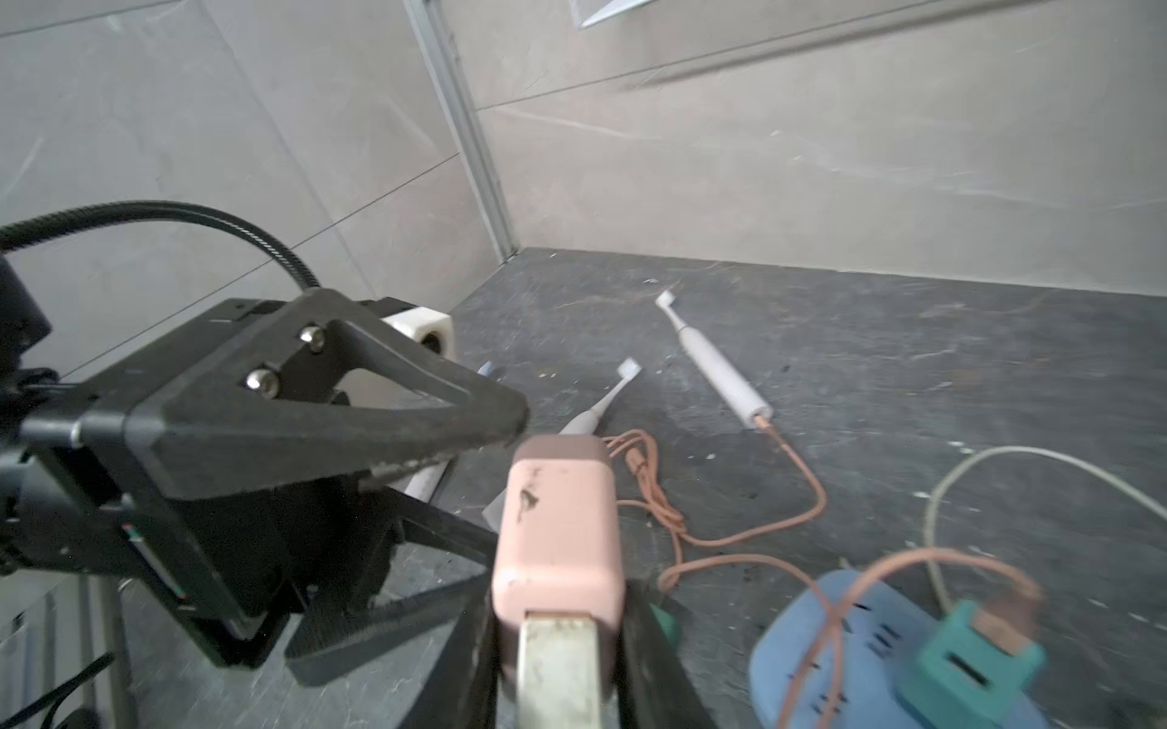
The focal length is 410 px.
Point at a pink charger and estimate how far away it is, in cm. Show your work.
Position in the image: (557, 557)
Edge pixels: (496, 554), (620, 560)
Span in the image = √((620 − 496)² + (560 − 554)²) = 124 px
Actual span ≈ 2.6 cm
Depth = focal length × actual span / span in the image = 410 × 2.6 / 124 = 8.6 cm
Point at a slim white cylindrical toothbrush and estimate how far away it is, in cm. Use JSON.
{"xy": [719, 370], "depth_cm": 38.4}
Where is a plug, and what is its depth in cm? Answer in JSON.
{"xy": [966, 677], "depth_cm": 15.6}
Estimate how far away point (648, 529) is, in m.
0.313
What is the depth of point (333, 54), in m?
0.548
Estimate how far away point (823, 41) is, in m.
0.380
